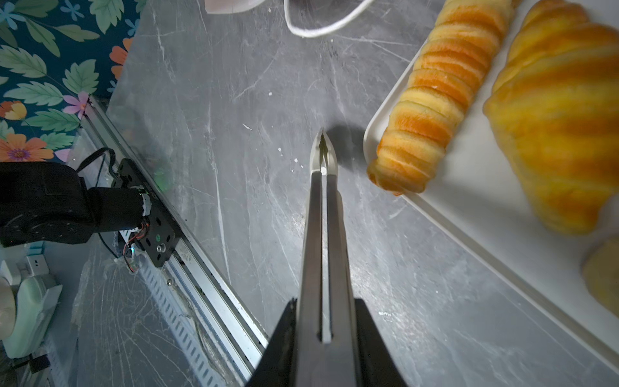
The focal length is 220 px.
> What horizontal-and-vertical displacement aligns the gripper with the croissant at (452, 63)? I need it in millimeters. Answer in JSON. Count right and up as positive.
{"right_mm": 97, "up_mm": 92}
> If the gripper moves 300 mm in the direction it points, is it still short of the croissant at (452, 63), or not? Answer in JSON.
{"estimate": false}
